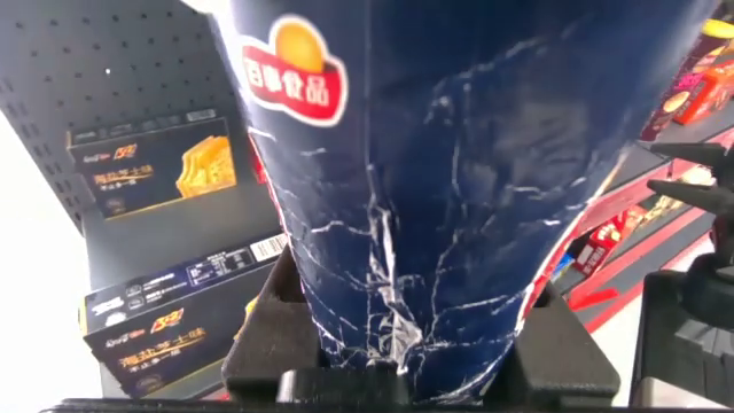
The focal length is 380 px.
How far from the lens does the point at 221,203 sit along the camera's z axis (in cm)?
51.3

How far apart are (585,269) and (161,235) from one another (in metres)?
1.00

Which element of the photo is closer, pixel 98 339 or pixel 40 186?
pixel 98 339

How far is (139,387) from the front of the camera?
310 millimetres

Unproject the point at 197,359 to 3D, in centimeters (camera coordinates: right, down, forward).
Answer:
(-14.1, 12.5, 32.8)

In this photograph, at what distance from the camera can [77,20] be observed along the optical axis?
35.2cm

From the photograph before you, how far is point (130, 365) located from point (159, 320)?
4.4 centimetres

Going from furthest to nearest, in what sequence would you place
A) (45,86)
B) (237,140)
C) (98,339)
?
(237,140) > (45,86) > (98,339)

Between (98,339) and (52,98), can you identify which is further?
(52,98)

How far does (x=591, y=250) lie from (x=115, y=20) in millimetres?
1058

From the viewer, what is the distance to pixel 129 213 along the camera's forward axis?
469mm

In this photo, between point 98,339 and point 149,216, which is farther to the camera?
point 149,216

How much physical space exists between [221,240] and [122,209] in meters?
0.12

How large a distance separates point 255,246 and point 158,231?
0.20 m

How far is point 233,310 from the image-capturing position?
318 mm

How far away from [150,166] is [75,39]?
0.450 ft

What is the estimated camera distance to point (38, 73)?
0.36 metres

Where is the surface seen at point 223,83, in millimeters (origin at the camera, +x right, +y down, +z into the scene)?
(-171, -156, 467)

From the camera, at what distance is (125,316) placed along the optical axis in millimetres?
273

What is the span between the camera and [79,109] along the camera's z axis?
0.39 m

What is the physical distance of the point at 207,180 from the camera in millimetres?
490

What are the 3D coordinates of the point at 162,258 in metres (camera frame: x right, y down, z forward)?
(-0.228, 0.052, 0.434)

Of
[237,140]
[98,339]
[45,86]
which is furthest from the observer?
[237,140]
